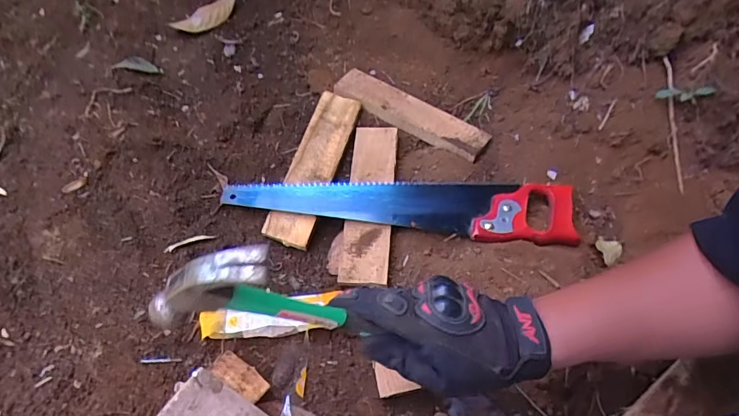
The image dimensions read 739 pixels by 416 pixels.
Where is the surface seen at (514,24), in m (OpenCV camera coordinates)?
(0.219, -0.277, 0.678)

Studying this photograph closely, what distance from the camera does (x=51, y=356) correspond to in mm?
476

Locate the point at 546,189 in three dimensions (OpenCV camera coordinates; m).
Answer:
(0.238, -0.025, 0.605)

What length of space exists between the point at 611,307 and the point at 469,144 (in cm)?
32.3

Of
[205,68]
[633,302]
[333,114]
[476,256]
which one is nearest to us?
[633,302]

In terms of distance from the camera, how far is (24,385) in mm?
457

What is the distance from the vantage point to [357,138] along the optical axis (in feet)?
2.154

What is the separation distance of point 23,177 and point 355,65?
1.690 feet

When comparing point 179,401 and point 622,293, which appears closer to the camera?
point 622,293

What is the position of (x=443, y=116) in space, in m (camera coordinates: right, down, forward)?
(0.112, -0.139, 0.683)

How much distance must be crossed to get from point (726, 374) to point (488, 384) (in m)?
0.301

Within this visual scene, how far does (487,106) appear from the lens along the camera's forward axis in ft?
2.285

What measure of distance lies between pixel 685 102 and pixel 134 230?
0.745 metres

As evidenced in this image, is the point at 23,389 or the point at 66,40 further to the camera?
the point at 66,40

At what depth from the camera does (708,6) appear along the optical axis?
0.587m

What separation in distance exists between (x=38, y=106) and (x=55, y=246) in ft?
0.927

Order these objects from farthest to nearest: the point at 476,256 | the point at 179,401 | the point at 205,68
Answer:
the point at 205,68 → the point at 476,256 → the point at 179,401

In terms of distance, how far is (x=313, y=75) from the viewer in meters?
0.739

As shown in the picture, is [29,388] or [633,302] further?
[29,388]

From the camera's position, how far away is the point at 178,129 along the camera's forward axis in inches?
27.56

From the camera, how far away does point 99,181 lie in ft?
2.051

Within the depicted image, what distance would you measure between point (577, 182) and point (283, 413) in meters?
0.487

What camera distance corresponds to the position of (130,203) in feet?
2.002
